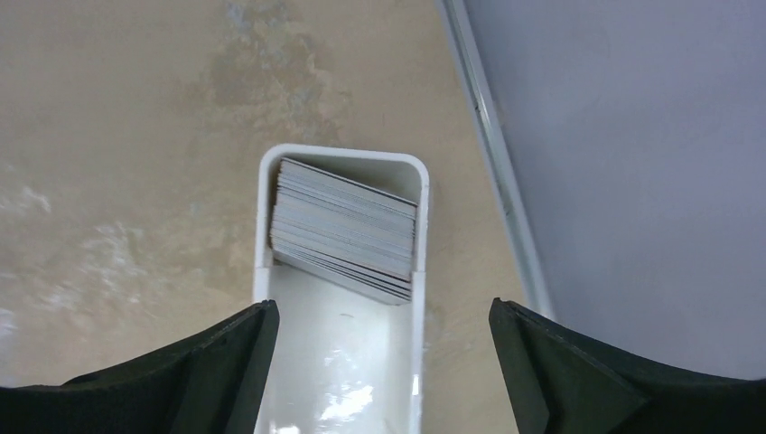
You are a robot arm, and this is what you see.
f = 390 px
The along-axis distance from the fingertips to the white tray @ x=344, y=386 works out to 4.2 centimetres.
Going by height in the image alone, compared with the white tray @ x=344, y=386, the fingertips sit higher.
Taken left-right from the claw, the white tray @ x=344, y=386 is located 2.9 centimetres left.
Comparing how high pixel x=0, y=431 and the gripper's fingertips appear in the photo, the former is lower.
